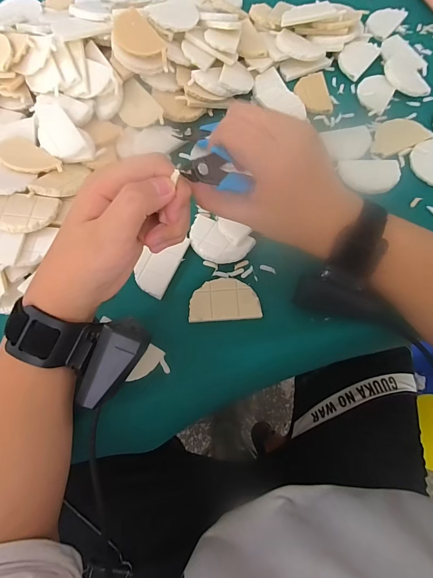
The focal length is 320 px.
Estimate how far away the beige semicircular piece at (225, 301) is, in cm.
30.8
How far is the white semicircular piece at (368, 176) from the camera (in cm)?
36.3
